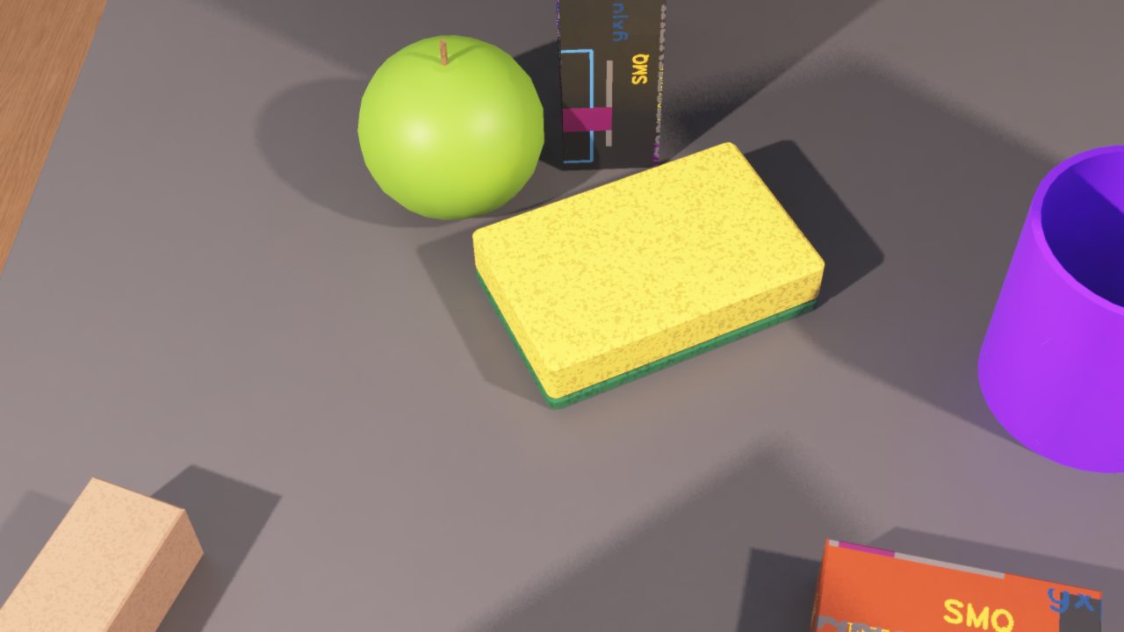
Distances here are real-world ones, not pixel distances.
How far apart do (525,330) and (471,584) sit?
0.091 m

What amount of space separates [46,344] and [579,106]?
21.9 cm

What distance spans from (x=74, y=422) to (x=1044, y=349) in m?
0.334

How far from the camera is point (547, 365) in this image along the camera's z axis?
49.8 centimetres

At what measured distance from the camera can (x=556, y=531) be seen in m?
0.485

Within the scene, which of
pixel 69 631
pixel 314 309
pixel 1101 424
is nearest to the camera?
pixel 69 631

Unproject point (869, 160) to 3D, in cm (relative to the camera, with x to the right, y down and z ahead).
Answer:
(12.5, -6.4, 59.0)

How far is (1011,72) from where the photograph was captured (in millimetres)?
621

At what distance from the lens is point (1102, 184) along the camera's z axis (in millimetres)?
490

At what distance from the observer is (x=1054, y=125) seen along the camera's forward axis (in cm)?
60.1

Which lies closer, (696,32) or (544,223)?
(544,223)

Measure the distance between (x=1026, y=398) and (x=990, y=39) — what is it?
21.0 centimetres

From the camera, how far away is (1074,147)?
0.592 metres

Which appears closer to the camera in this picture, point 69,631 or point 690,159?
point 69,631

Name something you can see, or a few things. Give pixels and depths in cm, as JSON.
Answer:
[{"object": "sponge", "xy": [645, 273], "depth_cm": 52.0}]

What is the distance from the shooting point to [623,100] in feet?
1.835

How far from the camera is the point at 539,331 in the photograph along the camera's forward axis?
0.505 meters

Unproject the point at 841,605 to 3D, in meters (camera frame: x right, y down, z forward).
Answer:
(0.085, 0.088, 0.439)
